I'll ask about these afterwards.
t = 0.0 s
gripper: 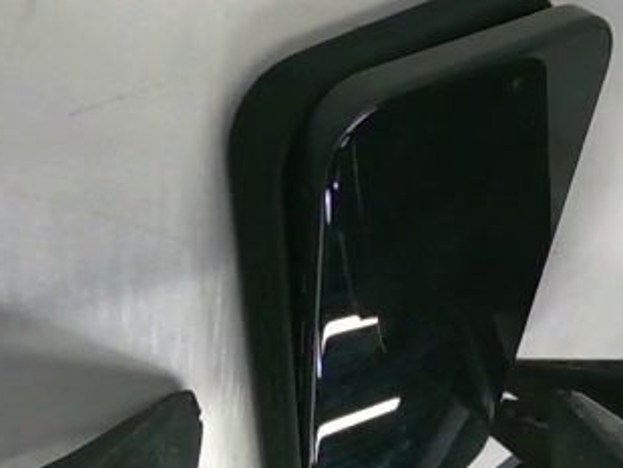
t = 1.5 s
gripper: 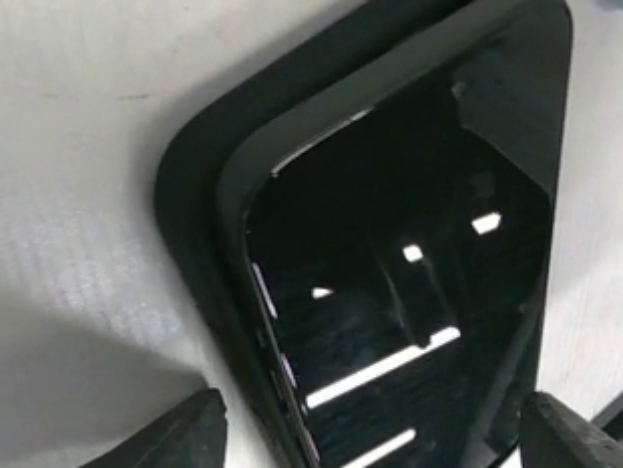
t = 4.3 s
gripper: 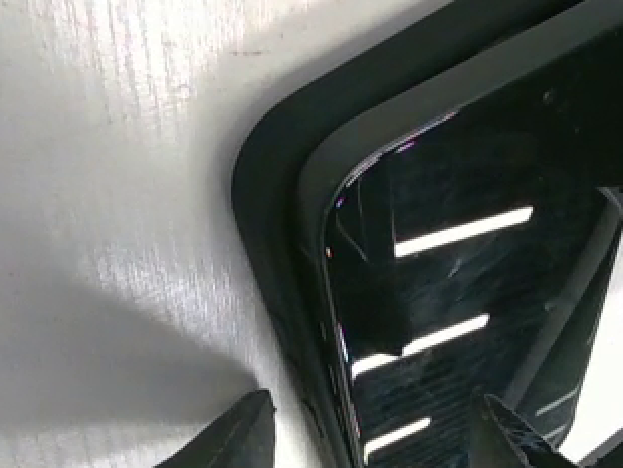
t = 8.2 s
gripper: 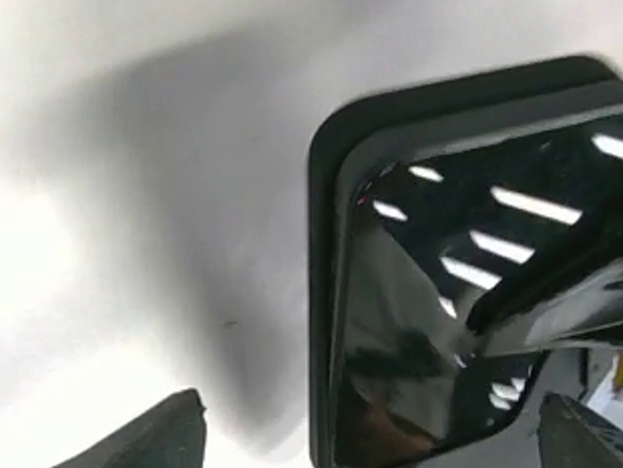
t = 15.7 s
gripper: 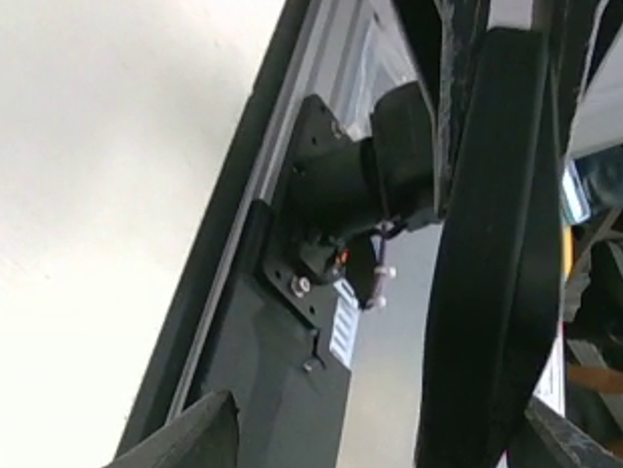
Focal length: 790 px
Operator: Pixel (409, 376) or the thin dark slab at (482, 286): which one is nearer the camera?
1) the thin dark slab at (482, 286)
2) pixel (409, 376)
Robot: 1
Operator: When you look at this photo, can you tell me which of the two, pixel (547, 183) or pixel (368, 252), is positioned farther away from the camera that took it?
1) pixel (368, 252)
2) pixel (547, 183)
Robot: 1
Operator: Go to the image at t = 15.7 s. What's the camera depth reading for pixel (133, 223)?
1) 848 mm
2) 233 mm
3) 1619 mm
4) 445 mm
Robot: 4
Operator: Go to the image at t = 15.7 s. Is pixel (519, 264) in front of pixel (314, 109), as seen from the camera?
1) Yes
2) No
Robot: 1
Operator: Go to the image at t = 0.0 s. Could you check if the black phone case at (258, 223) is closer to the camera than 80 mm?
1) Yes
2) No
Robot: 2
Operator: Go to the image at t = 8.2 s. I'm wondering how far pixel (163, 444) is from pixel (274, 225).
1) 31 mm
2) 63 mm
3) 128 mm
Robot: 3
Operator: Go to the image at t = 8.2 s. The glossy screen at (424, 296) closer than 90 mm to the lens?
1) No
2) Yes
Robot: 1
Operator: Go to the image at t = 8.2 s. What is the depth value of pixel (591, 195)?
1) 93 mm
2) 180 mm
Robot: 2
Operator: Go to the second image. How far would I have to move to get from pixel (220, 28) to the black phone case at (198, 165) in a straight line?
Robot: 20 mm
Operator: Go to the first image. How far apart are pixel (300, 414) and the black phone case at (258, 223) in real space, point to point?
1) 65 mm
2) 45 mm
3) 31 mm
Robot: 2
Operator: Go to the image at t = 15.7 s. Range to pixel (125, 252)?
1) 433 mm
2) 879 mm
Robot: 1
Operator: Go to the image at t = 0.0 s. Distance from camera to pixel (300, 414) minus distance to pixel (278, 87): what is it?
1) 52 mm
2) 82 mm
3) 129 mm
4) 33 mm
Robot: 4
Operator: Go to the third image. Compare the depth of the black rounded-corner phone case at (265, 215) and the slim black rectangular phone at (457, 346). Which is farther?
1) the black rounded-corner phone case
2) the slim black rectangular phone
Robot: 2
